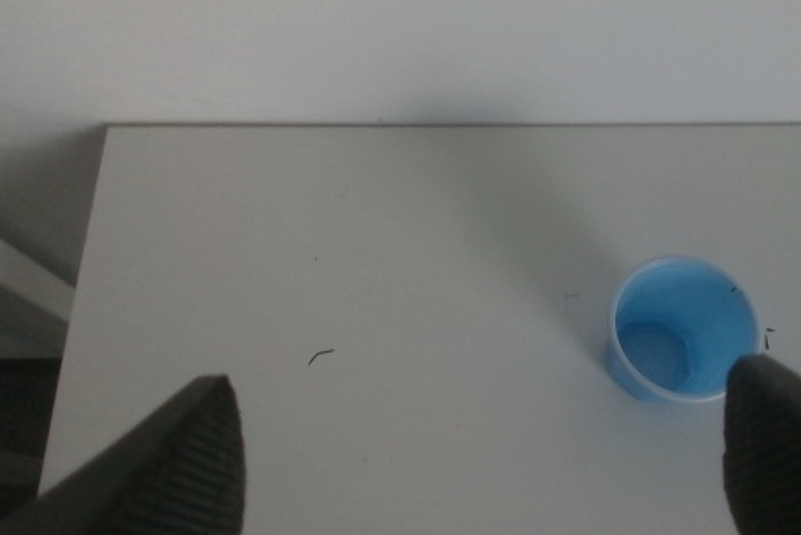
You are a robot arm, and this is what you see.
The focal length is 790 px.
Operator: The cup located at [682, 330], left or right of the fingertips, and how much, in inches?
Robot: right 4.7
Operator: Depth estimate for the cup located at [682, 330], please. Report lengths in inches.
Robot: 17.7
